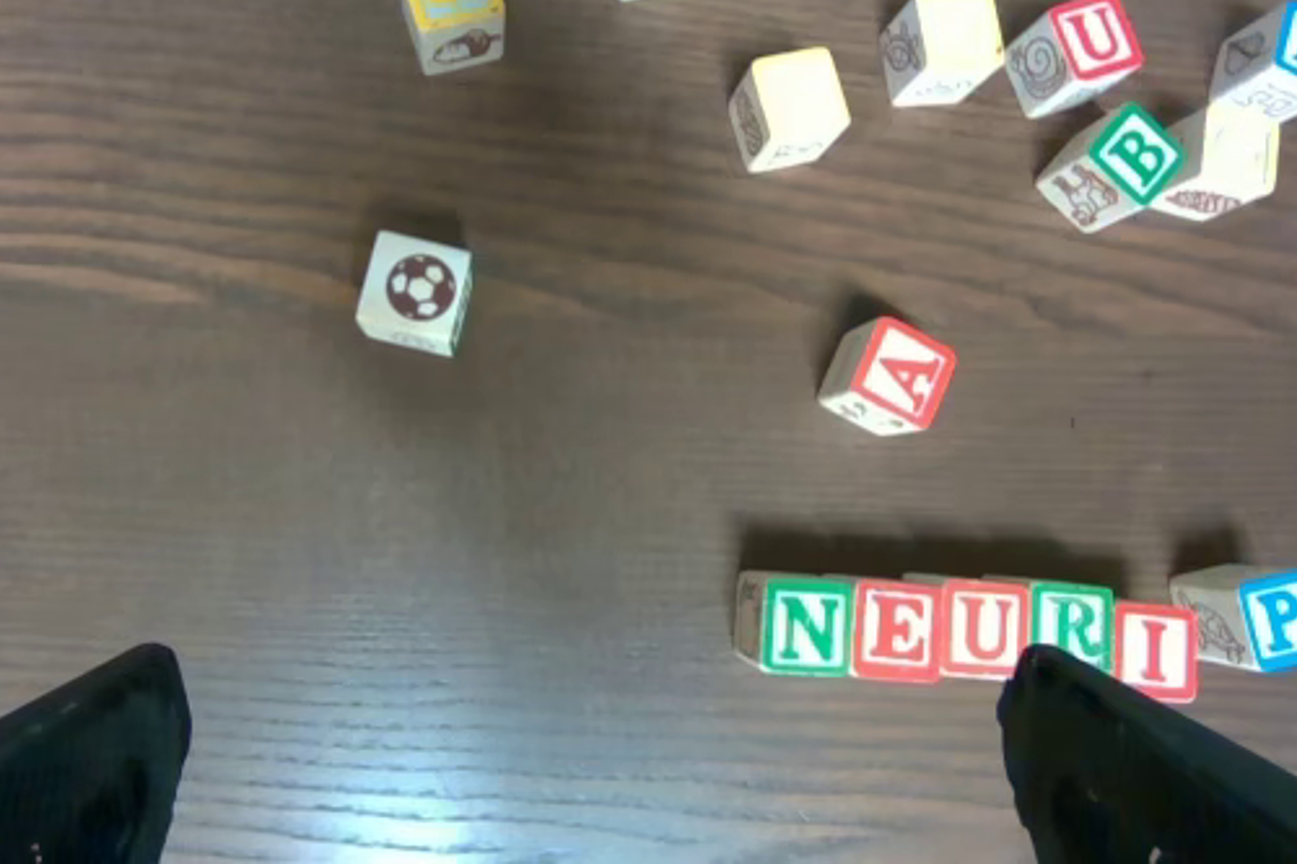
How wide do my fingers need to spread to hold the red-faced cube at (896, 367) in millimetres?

38 mm

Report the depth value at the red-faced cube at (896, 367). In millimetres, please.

279 mm

